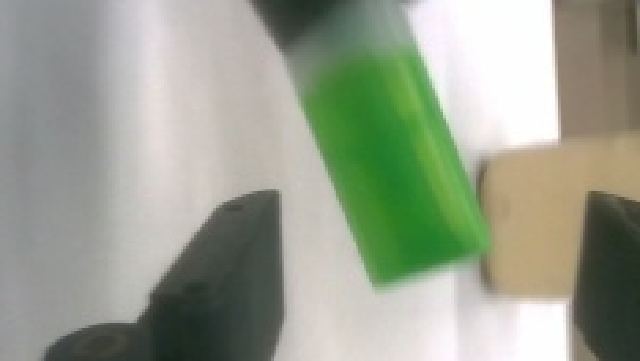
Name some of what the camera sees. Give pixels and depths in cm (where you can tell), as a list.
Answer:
- cup (578,217)
- green cap (392,165): 10.3 cm

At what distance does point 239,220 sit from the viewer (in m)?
0.09

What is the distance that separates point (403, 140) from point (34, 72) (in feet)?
0.26

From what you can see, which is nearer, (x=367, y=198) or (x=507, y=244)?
(x=367, y=198)

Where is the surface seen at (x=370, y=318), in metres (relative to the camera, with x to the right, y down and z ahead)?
(0.020, 0.053, 0.227)

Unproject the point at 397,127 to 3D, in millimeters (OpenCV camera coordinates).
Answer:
(14, -9, 102)

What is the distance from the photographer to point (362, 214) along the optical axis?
0.11 m

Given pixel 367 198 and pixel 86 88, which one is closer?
pixel 367 198

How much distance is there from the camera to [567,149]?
292mm

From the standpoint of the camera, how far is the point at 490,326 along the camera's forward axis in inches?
13.02

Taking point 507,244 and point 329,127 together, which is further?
point 507,244

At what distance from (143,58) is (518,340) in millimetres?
305

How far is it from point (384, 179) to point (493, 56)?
0.29 meters

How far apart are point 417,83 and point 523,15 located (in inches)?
14.30

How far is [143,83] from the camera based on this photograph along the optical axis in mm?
151

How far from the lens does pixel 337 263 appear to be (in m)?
0.21

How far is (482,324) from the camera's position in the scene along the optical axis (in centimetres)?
32.1

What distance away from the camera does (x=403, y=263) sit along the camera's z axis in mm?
104
